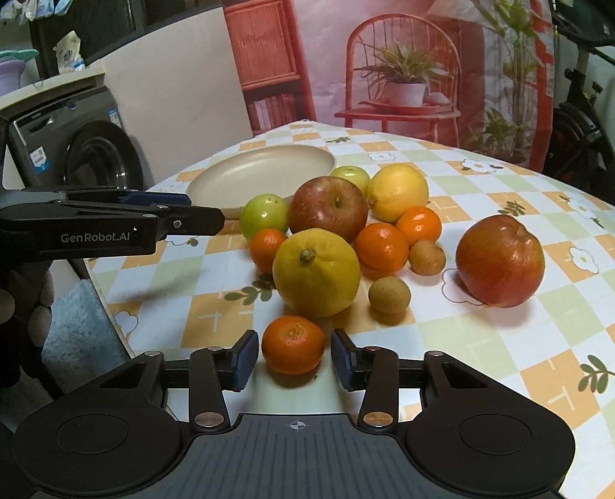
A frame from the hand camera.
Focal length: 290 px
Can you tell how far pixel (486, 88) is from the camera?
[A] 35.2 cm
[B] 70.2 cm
[B]
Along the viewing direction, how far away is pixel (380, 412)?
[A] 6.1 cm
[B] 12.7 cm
[A]
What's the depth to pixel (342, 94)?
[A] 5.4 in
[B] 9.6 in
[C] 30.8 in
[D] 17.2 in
[C]
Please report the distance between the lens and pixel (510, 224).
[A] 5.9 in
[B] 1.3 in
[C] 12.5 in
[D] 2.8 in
[A]
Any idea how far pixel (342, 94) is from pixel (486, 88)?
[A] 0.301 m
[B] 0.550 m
[B]
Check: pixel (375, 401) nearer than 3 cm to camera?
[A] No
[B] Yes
[A]
